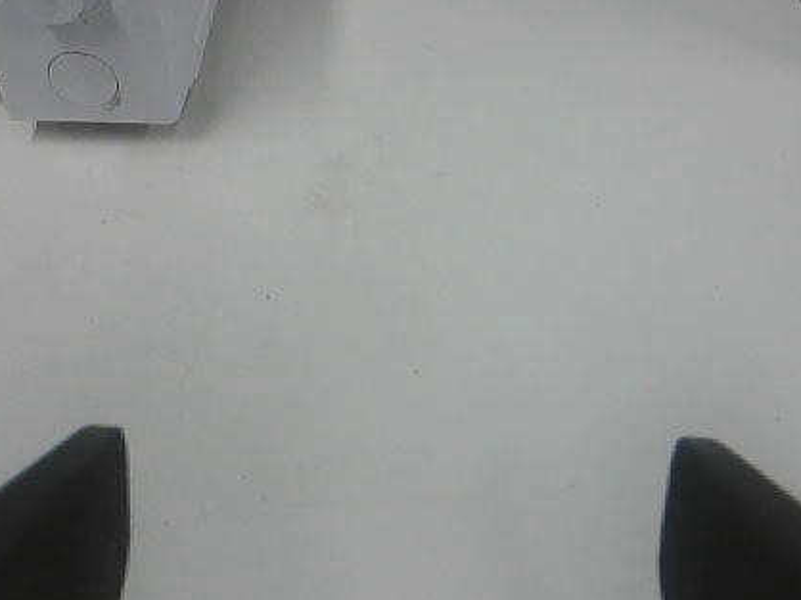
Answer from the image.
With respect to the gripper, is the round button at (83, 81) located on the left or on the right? left
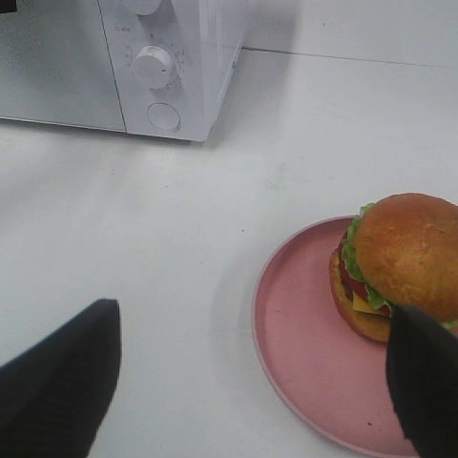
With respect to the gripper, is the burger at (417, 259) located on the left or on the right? right
